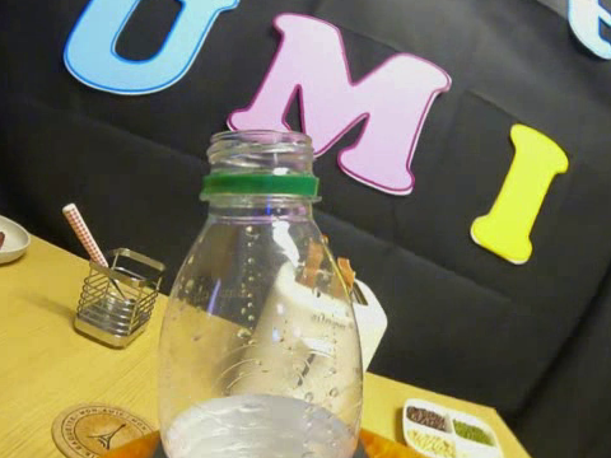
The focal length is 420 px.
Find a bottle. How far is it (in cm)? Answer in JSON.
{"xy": [260, 402], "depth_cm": 9.9}
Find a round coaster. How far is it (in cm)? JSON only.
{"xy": [96, 428], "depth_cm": 28.2}
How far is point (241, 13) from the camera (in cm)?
64.0
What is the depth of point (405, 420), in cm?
47.7
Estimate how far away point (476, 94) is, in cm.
64.4
